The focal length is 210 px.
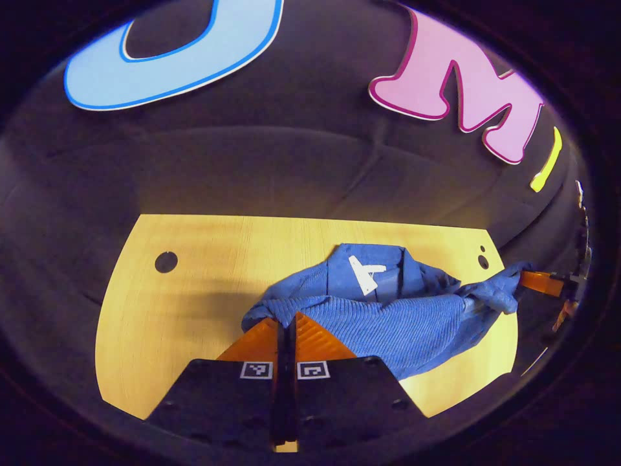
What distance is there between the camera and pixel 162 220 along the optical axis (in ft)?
1.357

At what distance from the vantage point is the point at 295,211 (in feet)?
1.408

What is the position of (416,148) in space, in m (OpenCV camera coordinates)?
(0.165, -0.144, 0.261)

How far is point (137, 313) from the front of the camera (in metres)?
0.283

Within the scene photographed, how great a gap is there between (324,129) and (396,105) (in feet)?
0.331

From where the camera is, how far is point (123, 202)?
295mm

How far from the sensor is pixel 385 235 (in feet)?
1.591

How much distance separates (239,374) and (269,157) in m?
0.281

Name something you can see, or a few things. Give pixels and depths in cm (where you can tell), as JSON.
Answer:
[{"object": "white tag", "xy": [365, 276], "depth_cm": 40.1}, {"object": "yellow wooden table", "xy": [181, 304], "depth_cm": 31.8}, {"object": "blue corduroy garment", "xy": [388, 310]}]

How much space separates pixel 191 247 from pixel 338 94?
0.419 meters

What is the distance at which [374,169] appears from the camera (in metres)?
0.307

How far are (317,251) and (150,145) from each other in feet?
1.242

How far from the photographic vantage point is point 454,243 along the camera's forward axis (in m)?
0.513

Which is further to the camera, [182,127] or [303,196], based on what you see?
[303,196]

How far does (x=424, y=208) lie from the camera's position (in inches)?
16.80

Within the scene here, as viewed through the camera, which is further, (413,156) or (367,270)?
(367,270)

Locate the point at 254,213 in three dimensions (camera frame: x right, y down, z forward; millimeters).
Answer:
(-118, -47, 427)

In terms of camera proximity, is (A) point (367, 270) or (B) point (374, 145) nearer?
(B) point (374, 145)
